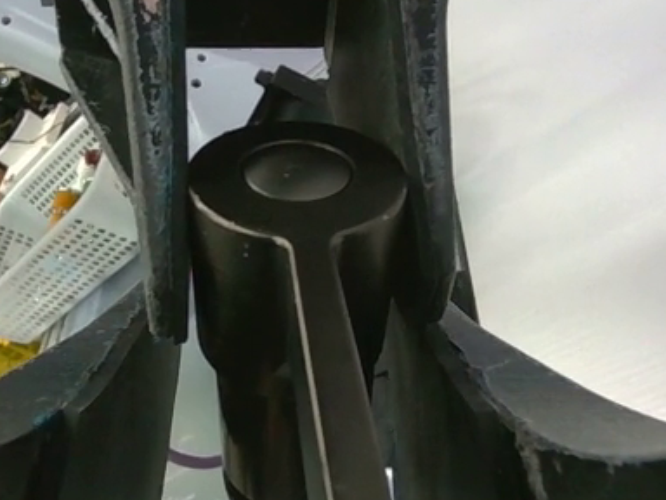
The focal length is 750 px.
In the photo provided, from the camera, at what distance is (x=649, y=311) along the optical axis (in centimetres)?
37.0

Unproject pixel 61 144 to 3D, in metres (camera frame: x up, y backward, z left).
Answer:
(0.139, -0.962, 0.358)

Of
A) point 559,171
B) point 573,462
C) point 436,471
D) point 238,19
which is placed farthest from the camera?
point 559,171

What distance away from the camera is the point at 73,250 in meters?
0.808

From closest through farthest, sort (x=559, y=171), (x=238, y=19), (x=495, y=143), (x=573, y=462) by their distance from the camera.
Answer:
(x=573, y=462), (x=238, y=19), (x=559, y=171), (x=495, y=143)

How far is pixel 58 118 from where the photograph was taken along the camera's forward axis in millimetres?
1340

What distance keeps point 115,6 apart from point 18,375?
50mm

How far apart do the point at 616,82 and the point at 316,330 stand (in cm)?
43.1

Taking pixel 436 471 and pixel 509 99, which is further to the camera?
pixel 509 99

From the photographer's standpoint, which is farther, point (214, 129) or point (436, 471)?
point (214, 129)

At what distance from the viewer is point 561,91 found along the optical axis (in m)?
0.494

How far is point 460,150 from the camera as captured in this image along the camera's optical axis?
53.7cm

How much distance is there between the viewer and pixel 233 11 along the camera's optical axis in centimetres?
15.4

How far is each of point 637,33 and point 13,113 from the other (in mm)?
1147

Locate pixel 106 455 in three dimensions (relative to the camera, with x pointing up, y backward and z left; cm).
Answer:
(-2.2, -8.0, 2.4)

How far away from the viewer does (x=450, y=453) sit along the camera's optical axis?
0.084m

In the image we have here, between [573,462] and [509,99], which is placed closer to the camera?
[573,462]

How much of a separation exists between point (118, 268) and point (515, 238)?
0.516m

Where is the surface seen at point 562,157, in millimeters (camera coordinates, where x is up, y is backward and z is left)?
(57, -462, -139)

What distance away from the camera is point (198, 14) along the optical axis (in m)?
0.154

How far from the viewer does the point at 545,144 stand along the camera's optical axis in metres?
0.479

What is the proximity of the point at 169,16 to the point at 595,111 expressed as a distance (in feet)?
1.343

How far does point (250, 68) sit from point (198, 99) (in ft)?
0.127
